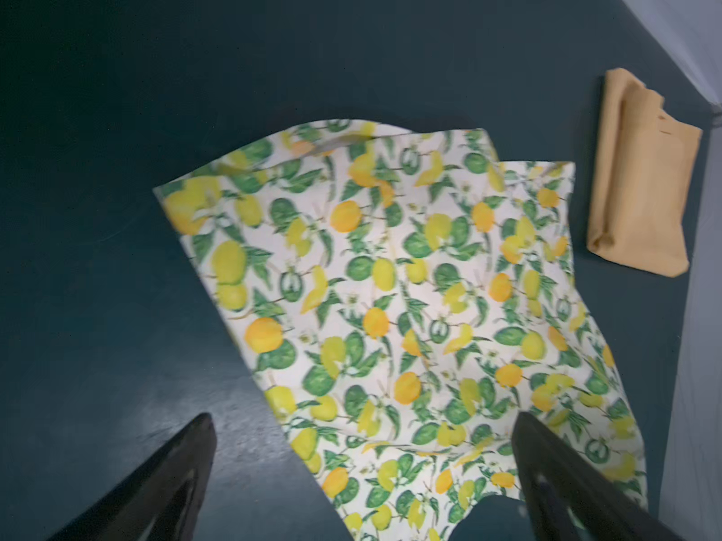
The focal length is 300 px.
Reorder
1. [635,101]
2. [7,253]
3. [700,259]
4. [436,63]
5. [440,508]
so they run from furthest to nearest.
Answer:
[700,259] > [635,101] > [440,508] > [436,63] > [7,253]

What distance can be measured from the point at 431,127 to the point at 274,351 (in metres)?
0.212

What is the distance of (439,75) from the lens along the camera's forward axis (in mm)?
259

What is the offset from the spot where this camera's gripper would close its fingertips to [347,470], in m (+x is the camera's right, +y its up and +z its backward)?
(-0.011, -0.096, -0.144)

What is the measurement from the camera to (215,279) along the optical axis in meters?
0.178

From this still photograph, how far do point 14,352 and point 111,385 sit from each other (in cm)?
4.5

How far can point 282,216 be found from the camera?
0.654 ft

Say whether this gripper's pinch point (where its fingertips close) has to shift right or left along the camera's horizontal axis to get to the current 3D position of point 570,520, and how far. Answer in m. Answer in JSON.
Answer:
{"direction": "right", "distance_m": 0.055}

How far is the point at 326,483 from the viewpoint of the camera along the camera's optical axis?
23.0cm

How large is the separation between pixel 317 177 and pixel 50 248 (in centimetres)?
14.9

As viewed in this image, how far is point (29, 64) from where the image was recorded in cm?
15.0

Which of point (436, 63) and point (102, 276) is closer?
point (102, 276)

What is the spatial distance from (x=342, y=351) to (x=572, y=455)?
15.6cm

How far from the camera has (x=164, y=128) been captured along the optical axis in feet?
0.577

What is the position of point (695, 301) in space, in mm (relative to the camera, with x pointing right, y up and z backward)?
(580, -50, -520)

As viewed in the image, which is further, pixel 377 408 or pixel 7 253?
pixel 377 408

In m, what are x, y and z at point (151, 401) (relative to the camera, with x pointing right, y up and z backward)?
(-0.125, -0.073, -0.183)

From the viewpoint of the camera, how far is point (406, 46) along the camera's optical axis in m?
0.243

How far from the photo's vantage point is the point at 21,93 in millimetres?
149

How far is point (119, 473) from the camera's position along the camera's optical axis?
0.179 m

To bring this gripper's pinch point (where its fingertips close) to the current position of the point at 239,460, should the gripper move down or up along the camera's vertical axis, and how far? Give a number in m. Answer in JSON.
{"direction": "down", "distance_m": 0.071}

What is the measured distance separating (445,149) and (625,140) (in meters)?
0.274

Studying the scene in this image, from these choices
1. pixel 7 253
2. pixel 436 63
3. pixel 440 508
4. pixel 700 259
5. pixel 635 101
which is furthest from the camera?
pixel 700 259

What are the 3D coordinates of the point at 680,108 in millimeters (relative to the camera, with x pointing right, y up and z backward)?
(497, 236, -461)

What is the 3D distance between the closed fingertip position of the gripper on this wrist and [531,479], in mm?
49

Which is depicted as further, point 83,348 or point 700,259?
point 700,259

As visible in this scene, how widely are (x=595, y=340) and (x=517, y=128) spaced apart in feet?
0.674
